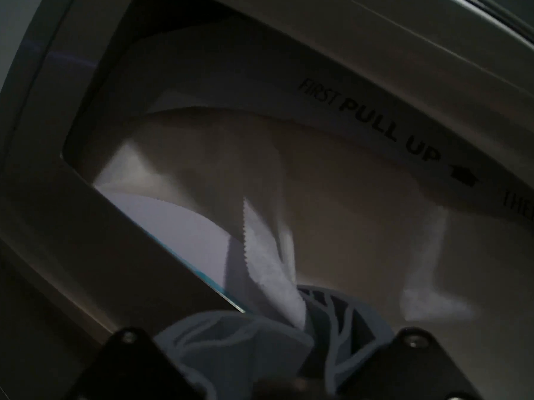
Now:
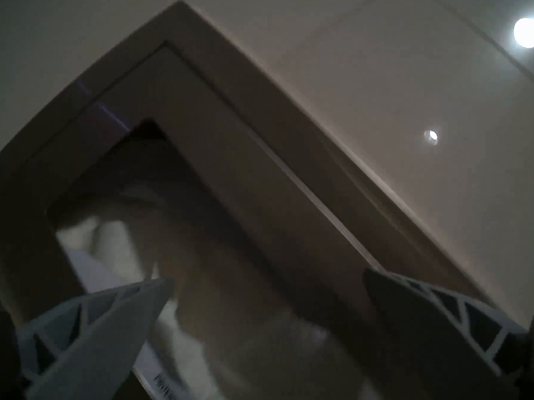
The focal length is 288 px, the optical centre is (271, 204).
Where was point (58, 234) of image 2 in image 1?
[86, 179]
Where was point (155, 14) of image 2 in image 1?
out of view
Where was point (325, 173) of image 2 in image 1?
out of view
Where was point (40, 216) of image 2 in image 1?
[56, 165]
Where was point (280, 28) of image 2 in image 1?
out of view
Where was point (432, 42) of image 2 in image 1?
out of view
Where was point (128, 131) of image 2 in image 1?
[128, 8]
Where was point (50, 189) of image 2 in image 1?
[57, 128]
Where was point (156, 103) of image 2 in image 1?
out of view
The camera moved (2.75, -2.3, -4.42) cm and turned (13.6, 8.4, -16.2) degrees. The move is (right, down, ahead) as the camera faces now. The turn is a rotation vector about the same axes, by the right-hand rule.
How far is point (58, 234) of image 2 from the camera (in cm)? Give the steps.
In image 1: (86, 179)
Lens distortion: too large to triangulate
Estimated depth ≈ 13.8 cm
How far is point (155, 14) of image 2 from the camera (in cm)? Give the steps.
In image 1: out of view, so can't triangulate
Estimated depth ≈ 17.1 cm
